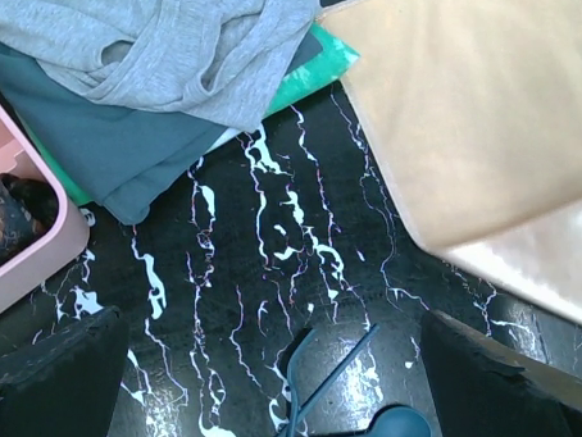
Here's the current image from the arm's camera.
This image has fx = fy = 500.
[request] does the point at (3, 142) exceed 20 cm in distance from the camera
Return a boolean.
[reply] true
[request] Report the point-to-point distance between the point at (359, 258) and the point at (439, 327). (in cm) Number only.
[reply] 27.7
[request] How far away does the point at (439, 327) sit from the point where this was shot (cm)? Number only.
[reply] 13.5
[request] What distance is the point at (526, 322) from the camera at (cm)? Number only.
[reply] 40.7
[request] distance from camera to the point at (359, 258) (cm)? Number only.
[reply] 41.1
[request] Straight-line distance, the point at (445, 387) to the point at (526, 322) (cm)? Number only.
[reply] 32.2
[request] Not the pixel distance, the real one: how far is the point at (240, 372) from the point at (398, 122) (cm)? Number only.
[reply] 25.0
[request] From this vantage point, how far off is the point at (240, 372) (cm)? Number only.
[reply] 38.2
